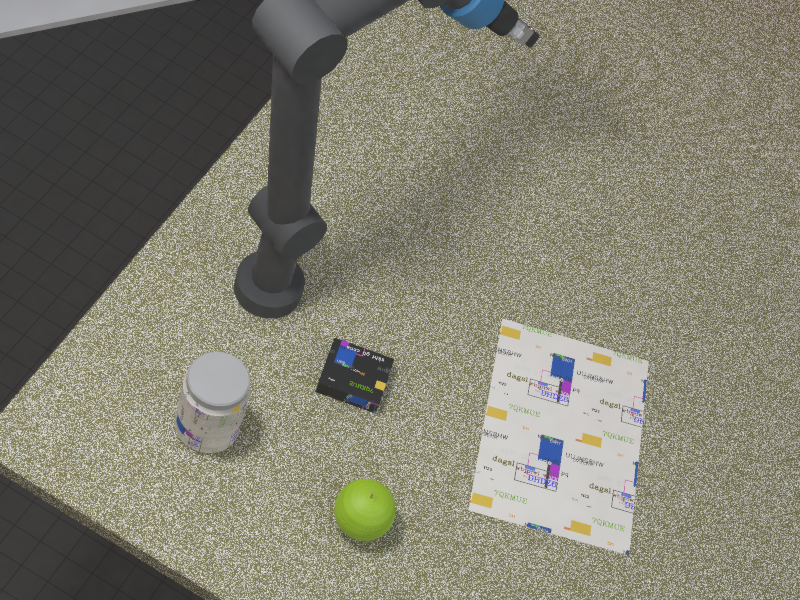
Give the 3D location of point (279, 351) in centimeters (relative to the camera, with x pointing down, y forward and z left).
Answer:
(6.6, 188.9, 15.4)

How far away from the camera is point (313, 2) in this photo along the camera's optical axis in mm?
1483

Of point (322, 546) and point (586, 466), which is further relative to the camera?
point (586, 466)

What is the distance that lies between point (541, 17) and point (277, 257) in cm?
74.9

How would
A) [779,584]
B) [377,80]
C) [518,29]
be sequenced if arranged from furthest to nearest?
1. [377,80]
2. [779,584]
3. [518,29]

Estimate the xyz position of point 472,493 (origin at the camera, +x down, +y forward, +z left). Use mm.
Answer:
(241, 1839, -90)

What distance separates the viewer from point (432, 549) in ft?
5.855

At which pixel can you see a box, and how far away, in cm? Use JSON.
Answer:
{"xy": [354, 375], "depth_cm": 186.5}

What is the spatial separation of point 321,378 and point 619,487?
16.06 inches

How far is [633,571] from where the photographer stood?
1831mm

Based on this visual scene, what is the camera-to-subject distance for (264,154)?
6.761ft

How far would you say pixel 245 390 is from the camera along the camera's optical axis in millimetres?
1709

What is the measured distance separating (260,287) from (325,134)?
1.041ft

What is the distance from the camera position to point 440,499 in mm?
1825

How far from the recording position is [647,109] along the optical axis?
228.1 cm

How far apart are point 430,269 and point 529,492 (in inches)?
13.66

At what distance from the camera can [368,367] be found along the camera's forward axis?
187.6cm
